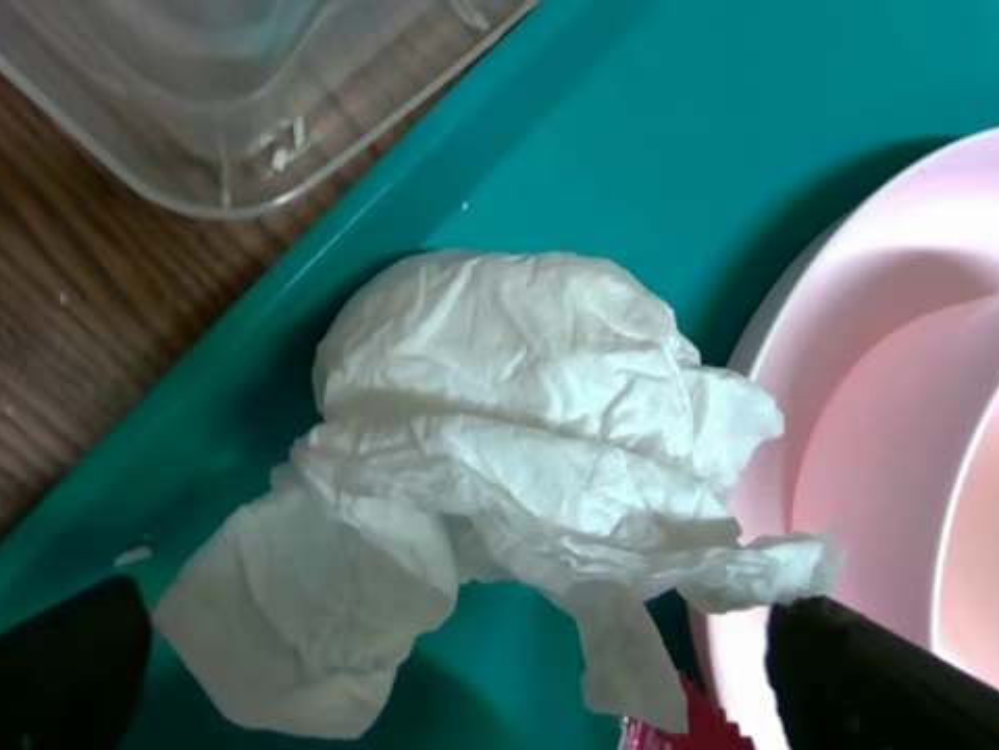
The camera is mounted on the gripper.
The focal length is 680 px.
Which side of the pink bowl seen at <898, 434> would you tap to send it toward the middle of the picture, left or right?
right
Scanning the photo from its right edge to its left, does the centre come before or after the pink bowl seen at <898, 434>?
after
